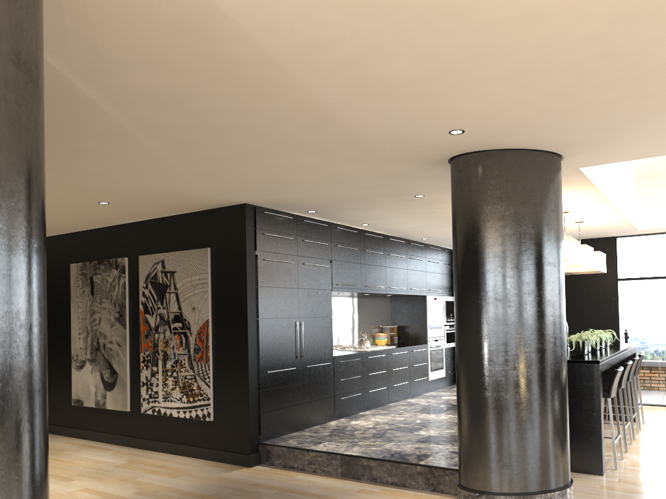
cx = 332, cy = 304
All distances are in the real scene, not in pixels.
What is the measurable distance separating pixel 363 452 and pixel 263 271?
2.15 meters

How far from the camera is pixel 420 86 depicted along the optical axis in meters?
3.02

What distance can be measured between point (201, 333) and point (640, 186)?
6896 mm

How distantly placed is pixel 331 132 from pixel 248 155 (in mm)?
783

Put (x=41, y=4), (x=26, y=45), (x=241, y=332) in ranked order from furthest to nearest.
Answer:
(x=241, y=332), (x=41, y=4), (x=26, y=45)

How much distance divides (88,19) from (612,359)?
5648 millimetres

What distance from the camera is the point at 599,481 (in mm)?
5163

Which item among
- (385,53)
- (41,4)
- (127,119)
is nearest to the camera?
(41,4)

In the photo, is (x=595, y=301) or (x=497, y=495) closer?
(x=497, y=495)

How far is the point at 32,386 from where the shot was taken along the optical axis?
139 cm

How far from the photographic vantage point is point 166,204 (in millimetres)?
5990

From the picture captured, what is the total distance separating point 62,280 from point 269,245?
3.38 metres

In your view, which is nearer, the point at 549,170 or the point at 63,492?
the point at 549,170

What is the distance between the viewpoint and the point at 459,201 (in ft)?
14.3

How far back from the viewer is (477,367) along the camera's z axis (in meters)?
4.25

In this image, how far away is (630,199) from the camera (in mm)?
7955

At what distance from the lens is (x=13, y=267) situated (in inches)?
52.4

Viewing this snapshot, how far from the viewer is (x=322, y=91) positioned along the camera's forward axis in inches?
120

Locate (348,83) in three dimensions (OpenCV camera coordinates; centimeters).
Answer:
(8, -114, 296)

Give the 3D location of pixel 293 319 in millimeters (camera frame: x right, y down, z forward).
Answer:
(-456, 170, 6548)

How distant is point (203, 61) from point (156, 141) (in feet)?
4.36

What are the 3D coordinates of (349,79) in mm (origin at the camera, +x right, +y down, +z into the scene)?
(84, -1141, 2910)

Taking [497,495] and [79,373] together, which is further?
[79,373]
